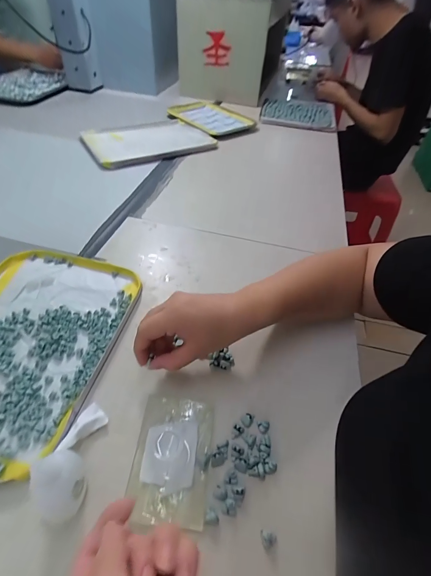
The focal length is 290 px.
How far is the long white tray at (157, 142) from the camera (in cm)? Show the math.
Opposite edges: (89, 155), (214, 138)
Actual size ≈ 33.2 cm
Size in the image = √((214 − 89)² + (155 − 138)²) = 126 px
Depth = focal length × actual size / size in the image = 290 × 33.2 / 126 = 76.4 cm
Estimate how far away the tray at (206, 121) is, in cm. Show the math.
Opposite edges: (167, 109), (256, 125)
Actual size ≈ 28.0 cm
Size in the image = √((256 − 167)² + (125 − 109)²) = 90 px
Depth = focal length × actual size / size in the image = 290 × 28.0 / 90 = 90.2 cm
